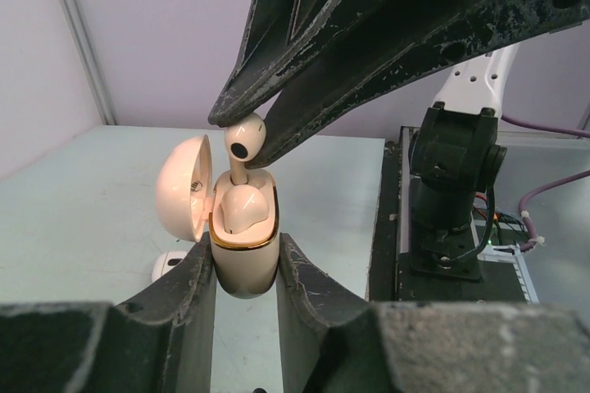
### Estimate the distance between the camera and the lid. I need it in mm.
The lid sits about 102 mm away.

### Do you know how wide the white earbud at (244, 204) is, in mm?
I'd put it at 14 mm.

